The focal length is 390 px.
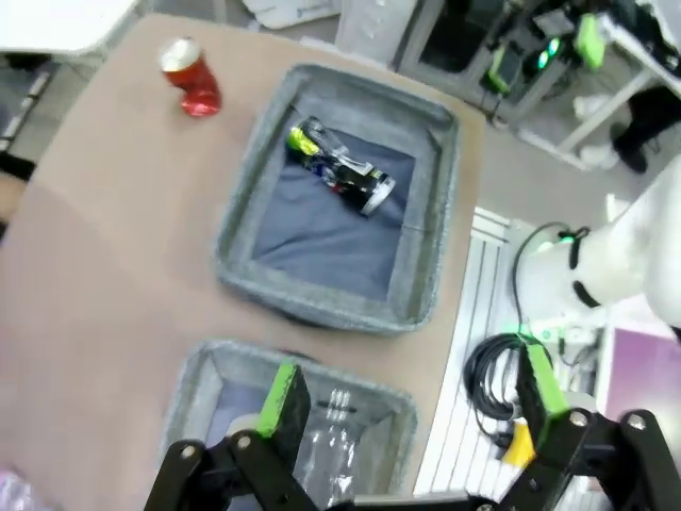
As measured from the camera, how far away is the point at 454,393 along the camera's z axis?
0.57 metres

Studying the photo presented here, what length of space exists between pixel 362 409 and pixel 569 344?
1.509 ft

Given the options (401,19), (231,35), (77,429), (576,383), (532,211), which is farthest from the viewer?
(532,211)

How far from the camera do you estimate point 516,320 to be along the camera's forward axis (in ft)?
1.98

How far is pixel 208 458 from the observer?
92mm

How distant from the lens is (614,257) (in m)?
0.40

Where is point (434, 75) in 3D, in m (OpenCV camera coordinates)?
(0.403, -0.795, 1.487)

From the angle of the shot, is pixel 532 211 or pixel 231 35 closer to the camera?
pixel 231 35

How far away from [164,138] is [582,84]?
75.81 inches

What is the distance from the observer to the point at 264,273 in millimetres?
415

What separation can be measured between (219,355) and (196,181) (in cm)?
21.8

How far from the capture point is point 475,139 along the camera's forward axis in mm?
546

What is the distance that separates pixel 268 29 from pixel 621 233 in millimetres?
1630

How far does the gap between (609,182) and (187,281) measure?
84.32 inches

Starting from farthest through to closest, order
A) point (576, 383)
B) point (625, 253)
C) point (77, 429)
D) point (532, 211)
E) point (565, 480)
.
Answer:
point (532, 211), point (576, 383), point (625, 253), point (77, 429), point (565, 480)

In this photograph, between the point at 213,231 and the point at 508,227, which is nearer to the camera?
the point at 213,231

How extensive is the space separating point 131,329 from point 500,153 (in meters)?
1.62

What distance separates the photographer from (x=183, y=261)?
408 mm

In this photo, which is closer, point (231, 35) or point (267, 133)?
point (267, 133)

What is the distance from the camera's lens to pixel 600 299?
0.45 meters

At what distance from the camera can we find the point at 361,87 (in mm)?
433

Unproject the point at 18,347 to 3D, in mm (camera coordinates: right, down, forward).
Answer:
(-378, 101, 332)

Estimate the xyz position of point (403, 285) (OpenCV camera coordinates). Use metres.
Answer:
(0.073, 0.028, 0.437)
